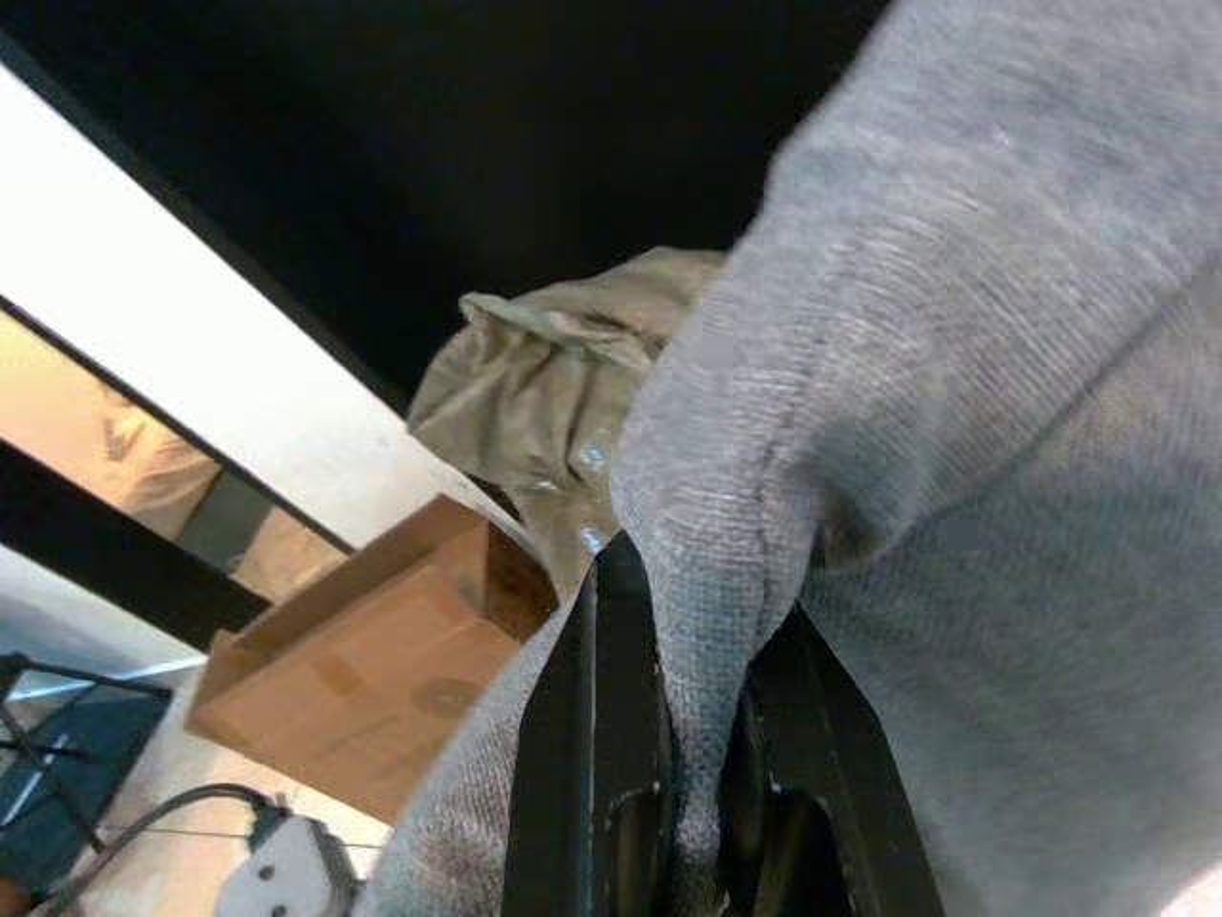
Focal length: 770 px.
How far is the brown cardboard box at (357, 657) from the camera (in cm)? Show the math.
Physical span ≈ 45.5 cm
Endpoints: (276, 767), (469, 510)
Span in the image = √((469 - 276)² + (767 - 510)²) = 321 px
Distance = focal length · physical span / span in the image = 770 · 45.5 / 321 = 109.1 cm
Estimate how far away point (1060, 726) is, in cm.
11.3
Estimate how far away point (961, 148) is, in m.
0.077
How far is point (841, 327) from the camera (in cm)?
7.1
